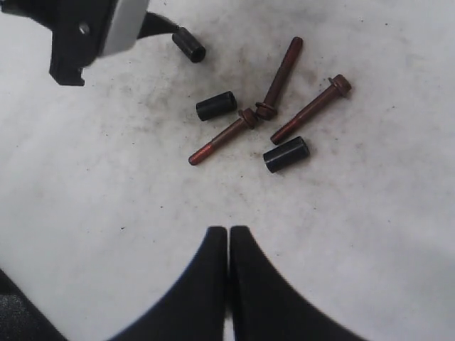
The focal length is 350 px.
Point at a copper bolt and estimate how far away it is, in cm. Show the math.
Location: (340, 87)
Opposite edges: (284, 141), (345, 79)
Size in pixels = sqrt((345 - 284)**2 + (141 - 79)**2) = 87 px
Real size ~ 6.8 cm
Distance from the camera = focal length * real size / size in pixels = 350 * 6.8 / 87 = 27.4 cm
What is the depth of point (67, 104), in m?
0.406
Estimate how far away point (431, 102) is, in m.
0.255
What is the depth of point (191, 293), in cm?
7.7
